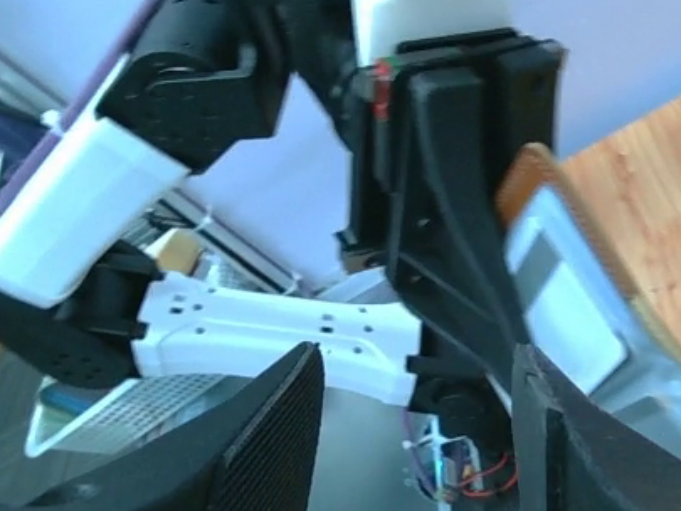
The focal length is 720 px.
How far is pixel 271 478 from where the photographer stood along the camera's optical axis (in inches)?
4.26

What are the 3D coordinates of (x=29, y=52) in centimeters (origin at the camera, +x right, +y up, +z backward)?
(-28.1, 18.6, -71.4)

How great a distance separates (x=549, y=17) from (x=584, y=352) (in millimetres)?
535

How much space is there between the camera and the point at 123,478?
3.26 inches

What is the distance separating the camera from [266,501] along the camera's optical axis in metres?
0.105

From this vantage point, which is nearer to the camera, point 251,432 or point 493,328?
point 251,432

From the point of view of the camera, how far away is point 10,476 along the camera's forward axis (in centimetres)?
305.4

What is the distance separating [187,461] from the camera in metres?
0.088

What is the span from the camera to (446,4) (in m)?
0.240

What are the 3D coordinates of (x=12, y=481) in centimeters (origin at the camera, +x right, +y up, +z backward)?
(-126.7, -88.9, -302.8)

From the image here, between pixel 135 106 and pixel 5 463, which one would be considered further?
pixel 5 463

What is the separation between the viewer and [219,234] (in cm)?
84.3

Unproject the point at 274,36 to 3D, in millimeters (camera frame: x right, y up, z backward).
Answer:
(-27, 95, -322)

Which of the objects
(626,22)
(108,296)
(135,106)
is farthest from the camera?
(626,22)

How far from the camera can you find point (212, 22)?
332mm

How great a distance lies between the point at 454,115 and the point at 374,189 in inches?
2.08

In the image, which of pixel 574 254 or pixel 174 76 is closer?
pixel 574 254

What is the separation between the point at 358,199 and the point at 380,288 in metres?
0.555

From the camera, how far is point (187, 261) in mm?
1007

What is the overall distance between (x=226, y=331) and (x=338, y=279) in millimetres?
399

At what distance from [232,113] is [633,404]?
0.702ft

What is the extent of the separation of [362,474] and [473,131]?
52.4 centimetres

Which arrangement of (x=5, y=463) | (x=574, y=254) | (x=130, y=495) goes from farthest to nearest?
(x=5, y=463)
(x=574, y=254)
(x=130, y=495)
